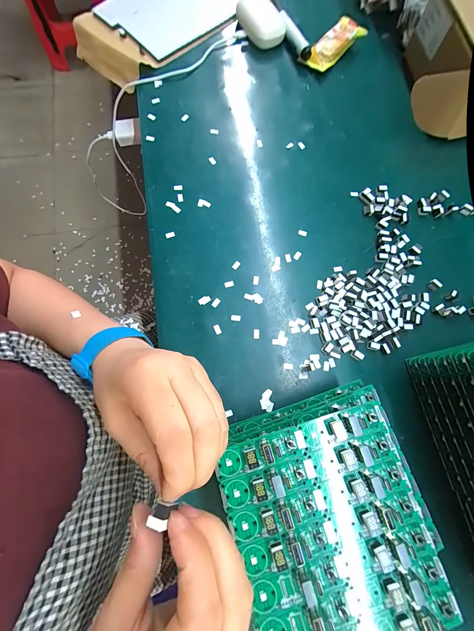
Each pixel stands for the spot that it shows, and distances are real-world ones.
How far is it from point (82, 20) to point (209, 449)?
0.649m

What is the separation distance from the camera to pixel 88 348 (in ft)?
0.659

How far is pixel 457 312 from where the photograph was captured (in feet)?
1.084

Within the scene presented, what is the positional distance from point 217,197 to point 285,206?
0.096 m

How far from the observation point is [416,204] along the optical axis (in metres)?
0.374

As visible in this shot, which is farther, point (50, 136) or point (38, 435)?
point (50, 136)

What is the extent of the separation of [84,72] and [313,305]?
141.1cm

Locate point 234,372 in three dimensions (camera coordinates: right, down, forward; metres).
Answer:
(-0.003, 0.069, 0.316)

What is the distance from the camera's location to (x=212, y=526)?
0.129 meters

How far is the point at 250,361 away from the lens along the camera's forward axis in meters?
0.320

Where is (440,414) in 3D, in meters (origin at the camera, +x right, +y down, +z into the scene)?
(0.229, 0.111, 0.294)

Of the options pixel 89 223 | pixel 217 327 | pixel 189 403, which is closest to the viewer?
pixel 189 403

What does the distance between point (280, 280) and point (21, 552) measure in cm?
31.8

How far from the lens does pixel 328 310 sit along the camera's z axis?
32.8cm

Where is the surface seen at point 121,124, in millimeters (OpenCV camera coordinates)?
(-197, -326, 445)

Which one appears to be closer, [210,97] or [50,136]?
[210,97]

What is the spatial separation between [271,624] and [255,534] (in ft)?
0.171

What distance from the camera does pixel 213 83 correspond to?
1.338ft

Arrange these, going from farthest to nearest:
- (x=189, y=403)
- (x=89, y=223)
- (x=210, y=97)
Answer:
(x=89, y=223) → (x=210, y=97) → (x=189, y=403)

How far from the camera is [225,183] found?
0.373 meters

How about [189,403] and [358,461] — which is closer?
[189,403]

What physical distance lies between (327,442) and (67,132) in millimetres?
1475

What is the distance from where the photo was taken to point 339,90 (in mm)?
424
